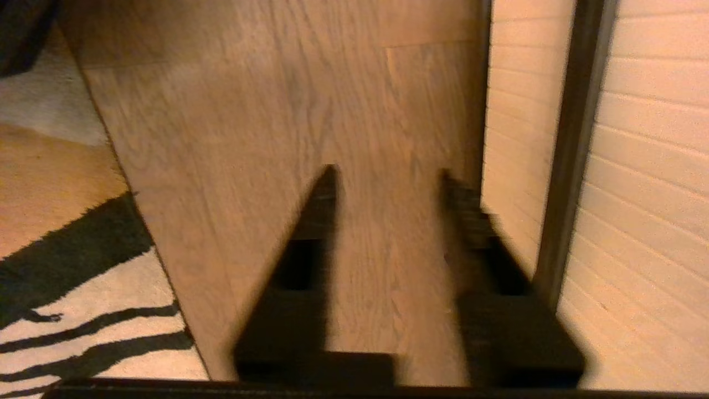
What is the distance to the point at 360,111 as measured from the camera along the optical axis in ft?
1.52

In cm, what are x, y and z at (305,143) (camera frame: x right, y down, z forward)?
(-6.9, -7.6, 47.8)

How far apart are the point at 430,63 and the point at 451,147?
0.13m

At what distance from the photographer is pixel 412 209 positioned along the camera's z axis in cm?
55.8

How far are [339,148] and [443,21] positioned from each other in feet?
0.67

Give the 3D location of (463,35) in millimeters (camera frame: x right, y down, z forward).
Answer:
(133, -208, 447)

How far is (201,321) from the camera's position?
22.29 inches

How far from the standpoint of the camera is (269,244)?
1.755ft

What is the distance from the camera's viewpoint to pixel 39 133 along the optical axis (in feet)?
1.33

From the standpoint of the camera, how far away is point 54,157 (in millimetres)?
420

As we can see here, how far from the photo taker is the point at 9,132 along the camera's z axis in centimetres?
39.9

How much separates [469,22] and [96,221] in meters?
0.54

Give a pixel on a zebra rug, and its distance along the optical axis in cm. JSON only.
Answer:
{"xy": [67, 299], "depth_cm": 50.2}

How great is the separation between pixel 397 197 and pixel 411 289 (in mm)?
183

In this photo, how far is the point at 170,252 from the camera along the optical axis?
50.6 cm
